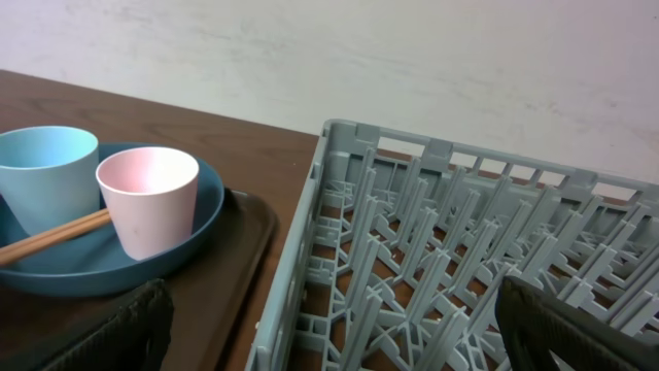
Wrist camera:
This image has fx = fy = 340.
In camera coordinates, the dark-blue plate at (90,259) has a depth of twenty-nine centimetres.
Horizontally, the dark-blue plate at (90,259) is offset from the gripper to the left.
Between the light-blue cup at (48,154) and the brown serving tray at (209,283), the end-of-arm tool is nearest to the brown serving tray.
